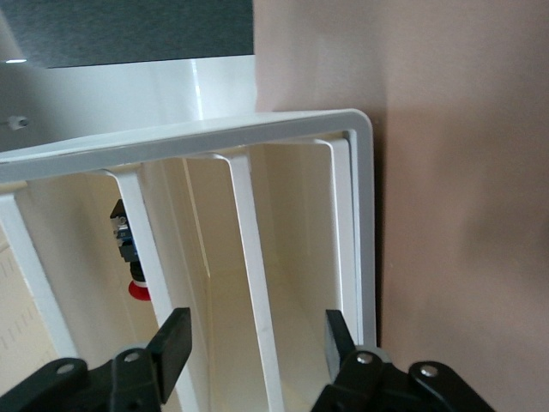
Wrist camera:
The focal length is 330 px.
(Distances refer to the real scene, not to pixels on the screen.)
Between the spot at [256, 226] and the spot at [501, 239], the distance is 13 centimeters.
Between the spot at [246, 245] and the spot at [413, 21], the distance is 16 centimeters.
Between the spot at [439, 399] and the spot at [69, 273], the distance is 23 centimeters.
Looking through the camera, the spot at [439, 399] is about 9 centimeters away.
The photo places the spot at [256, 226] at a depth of 22 centimeters.
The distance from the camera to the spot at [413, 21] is 17 centimeters.
